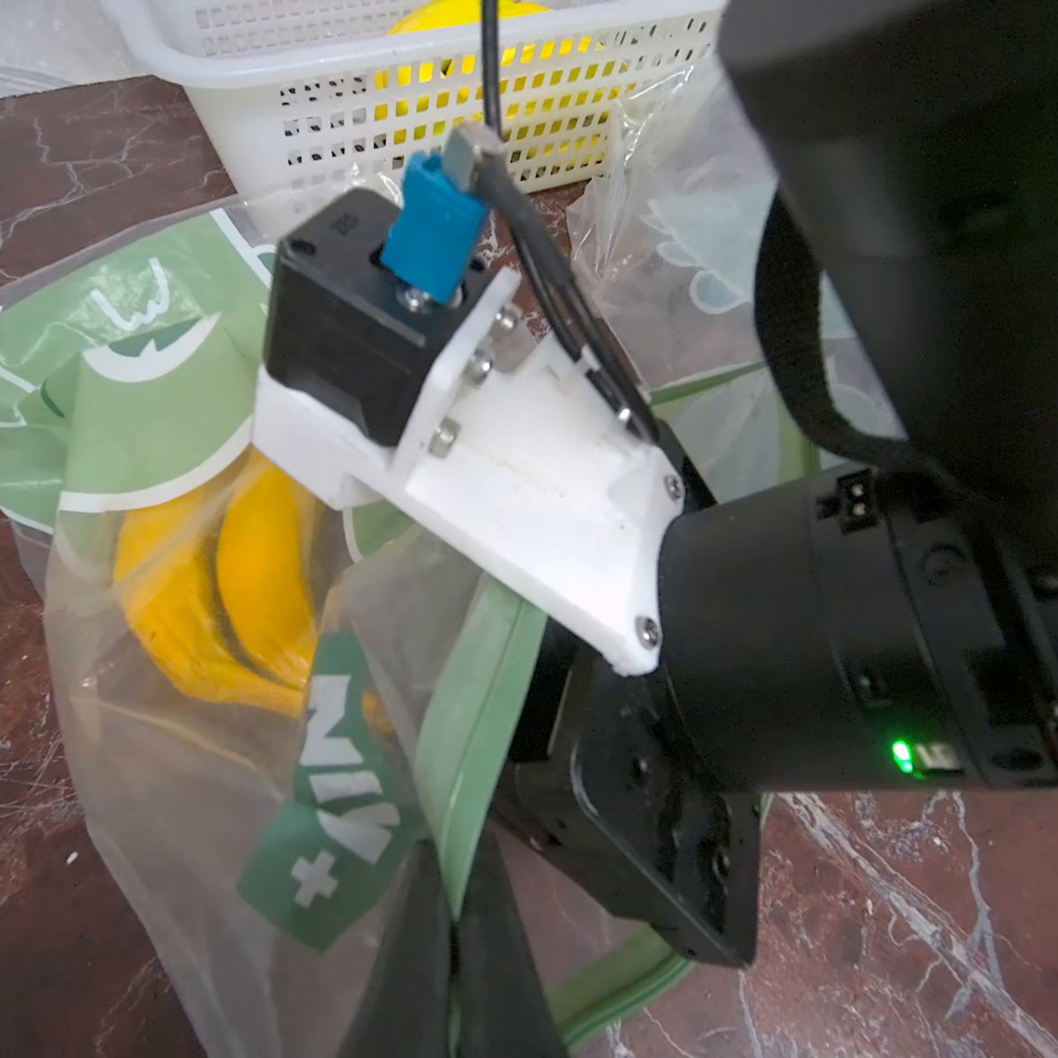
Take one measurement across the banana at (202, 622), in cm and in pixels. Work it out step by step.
True span ≈ 6.5 cm
Edges: (164, 503), (229, 703)
Span in the image = sqrt((229 - 164)^2 + (703 - 503)^2) = 210 px
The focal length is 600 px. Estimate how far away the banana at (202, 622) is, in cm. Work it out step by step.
Distance from the camera = focal length * true span / span in the image = 600 * 6.5 / 210 = 18.6 cm
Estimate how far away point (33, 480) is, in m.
0.228
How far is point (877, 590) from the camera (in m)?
0.092
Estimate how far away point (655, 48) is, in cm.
30.4
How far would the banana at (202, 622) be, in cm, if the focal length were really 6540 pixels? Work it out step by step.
Distance from the camera = focal length * true span / span in the image = 6540 * 6.5 / 210 = 202.4 cm
